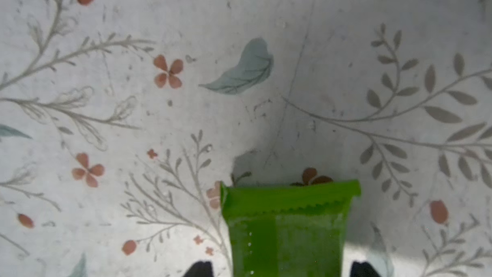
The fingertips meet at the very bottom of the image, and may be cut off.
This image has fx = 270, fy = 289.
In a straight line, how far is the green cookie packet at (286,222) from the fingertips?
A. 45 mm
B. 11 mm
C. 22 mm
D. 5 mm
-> C
